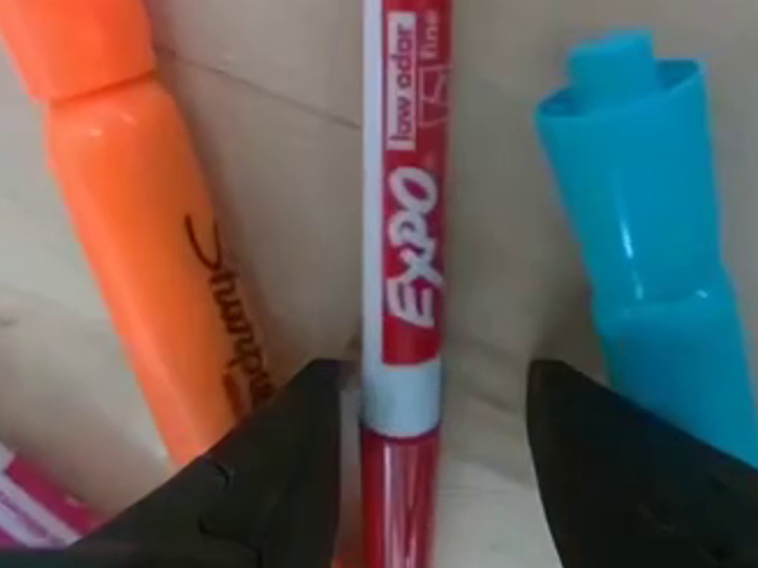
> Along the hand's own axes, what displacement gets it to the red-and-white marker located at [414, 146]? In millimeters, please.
5 mm left, 37 mm up, 12 mm back.
